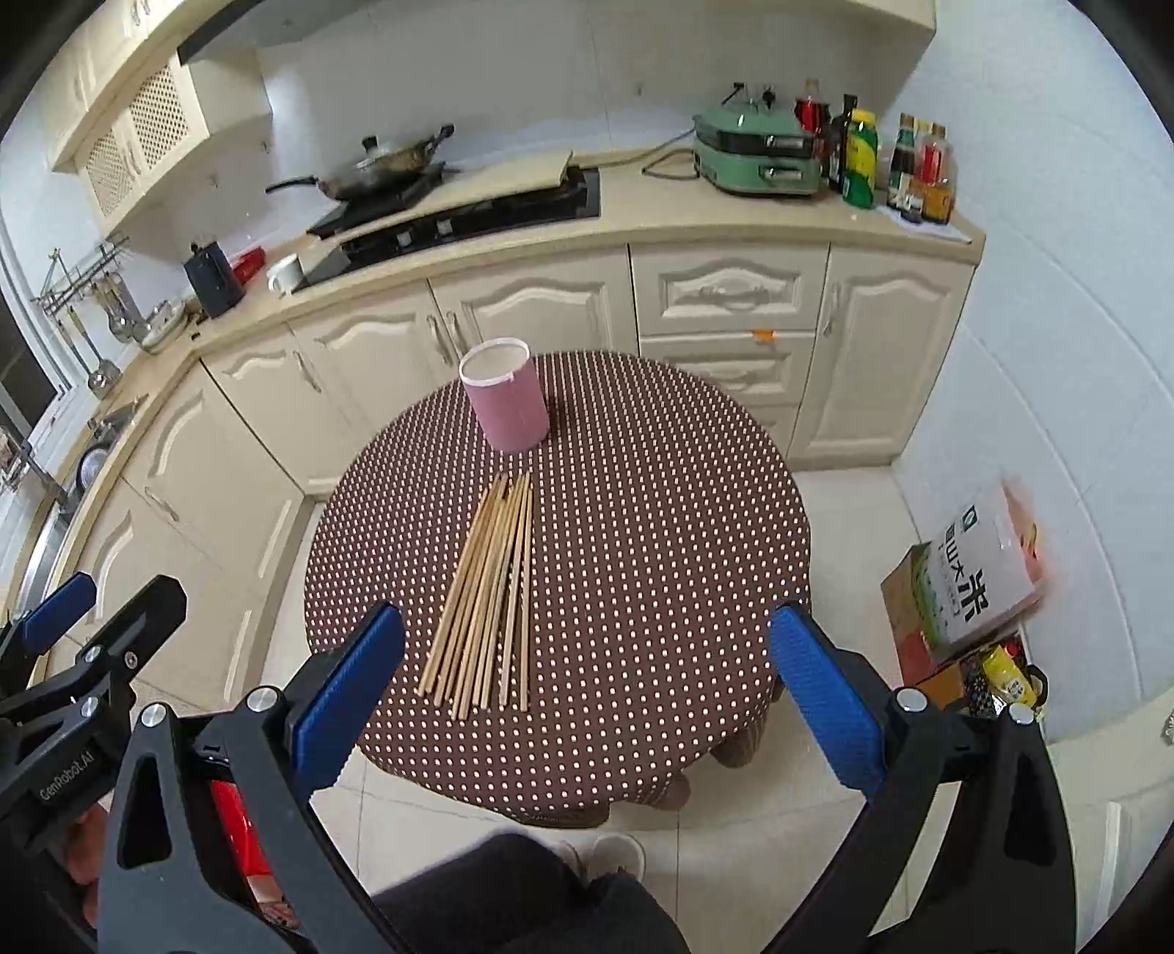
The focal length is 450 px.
Prompt: what is distance of the pink cup at pixel (515, 428) to the camera
[A] 20 cm
[B] 32 cm
[C] 50 cm
Response: C

Prompt: How long is the pink cup at pixel (515, 428) in actual size?
[A] 13 cm
[B] 27 cm
Response: A

Prompt: Camera distance of the stick at pixel (475, 528)?
[A] 33 cm
[B] 46 cm
Response: B

Prompt: Can you tell how far the wok at pixel (385, 166) is from the camera?
[A] 43 cm
[B] 76 cm
[C] 24 cm
Response: B

Prompt: I'd like to know the width of the pink cup at pixel (515, 428).
[A] 22 cm
[B] 13 cm
[C] 8 cm
[D] 5 cm
Response: C

Prompt: Judging from the image, how far is the pink cup at pixel (515, 428) from the stick at pixel (475, 528)?
[A] 12 cm
[B] 17 cm
Response: A

Prompt: How far is the green appliance at pixel (752, 147) from me, looking through this camera?
[A] 18 cm
[B] 34 cm
[C] 130 cm
[D] 67 cm
Response: D

